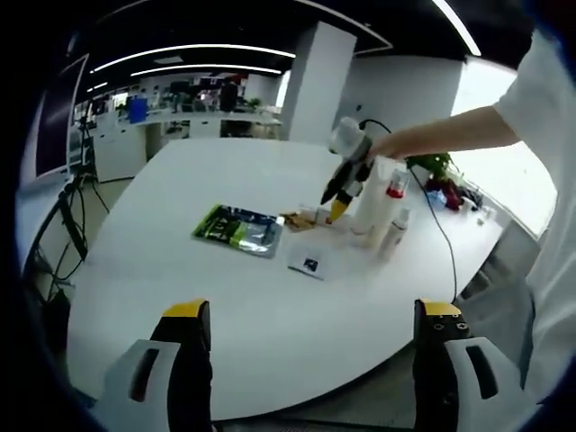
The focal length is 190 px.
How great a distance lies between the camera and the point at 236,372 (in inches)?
5.80

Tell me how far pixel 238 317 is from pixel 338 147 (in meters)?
0.324

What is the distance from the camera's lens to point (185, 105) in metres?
2.780

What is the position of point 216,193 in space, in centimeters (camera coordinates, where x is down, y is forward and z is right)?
(-7.1, 43.6, -22.5)

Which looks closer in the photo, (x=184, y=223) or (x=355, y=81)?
(x=184, y=223)

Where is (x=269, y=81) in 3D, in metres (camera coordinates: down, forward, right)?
(-3.850, 4.133, -1.010)

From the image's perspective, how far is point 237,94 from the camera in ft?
9.970

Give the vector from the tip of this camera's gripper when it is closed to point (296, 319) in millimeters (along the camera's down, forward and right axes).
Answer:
(76, 101, -10)

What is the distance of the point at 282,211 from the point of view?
1.408 ft

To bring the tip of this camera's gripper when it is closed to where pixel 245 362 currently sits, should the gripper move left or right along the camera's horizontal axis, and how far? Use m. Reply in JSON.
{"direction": "left", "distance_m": 0.065}

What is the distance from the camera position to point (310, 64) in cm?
198.2

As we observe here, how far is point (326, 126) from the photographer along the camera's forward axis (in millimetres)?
2748

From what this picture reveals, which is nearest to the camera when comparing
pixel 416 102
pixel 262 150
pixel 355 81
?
pixel 262 150

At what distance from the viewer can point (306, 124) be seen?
2600 mm

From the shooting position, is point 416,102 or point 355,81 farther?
point 355,81

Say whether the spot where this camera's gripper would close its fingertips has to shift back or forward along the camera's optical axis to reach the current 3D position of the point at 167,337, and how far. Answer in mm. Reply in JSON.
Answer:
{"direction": "back", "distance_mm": 67}

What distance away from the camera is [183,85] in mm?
2958

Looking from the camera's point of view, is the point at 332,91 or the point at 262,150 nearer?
the point at 262,150

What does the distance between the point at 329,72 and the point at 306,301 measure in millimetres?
2987

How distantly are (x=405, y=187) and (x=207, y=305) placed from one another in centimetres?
37.2

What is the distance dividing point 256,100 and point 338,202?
512.2 cm

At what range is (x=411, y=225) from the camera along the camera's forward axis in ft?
1.746

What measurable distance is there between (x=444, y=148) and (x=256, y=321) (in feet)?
1.365

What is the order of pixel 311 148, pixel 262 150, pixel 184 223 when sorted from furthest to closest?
pixel 311 148
pixel 262 150
pixel 184 223

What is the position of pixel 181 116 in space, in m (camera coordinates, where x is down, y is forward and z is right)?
(-1.433, 1.889, -1.705)

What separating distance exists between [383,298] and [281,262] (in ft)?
0.598

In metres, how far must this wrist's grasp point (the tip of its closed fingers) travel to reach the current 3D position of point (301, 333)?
0.123
